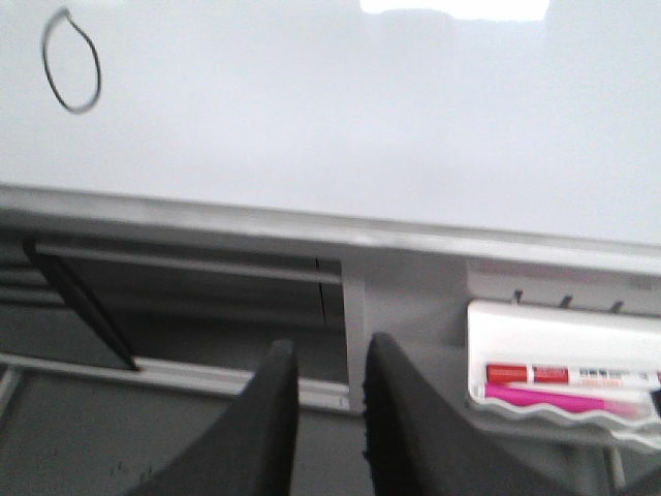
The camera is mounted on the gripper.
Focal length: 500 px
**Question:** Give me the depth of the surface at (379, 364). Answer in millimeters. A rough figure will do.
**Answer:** Approx. 98 mm

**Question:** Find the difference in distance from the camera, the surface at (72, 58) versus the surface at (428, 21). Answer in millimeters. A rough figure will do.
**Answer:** Approx. 46 mm

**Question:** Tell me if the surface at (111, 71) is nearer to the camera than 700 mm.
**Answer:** Yes

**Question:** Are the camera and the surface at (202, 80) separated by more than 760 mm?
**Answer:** No

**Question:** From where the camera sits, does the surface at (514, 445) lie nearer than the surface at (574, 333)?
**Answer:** No

